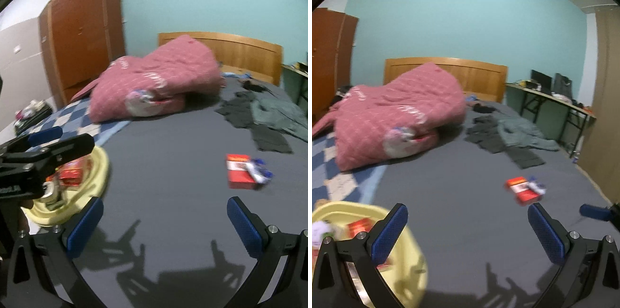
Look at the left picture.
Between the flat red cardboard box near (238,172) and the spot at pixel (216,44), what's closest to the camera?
the flat red cardboard box near (238,172)
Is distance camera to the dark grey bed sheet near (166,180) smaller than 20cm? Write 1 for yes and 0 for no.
0
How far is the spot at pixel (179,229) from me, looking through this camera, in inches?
approx. 8.5in
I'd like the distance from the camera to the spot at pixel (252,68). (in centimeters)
approx. 107.4cm
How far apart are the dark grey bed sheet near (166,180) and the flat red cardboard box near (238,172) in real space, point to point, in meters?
approx. 0.152m
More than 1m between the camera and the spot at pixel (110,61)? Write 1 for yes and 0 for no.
1
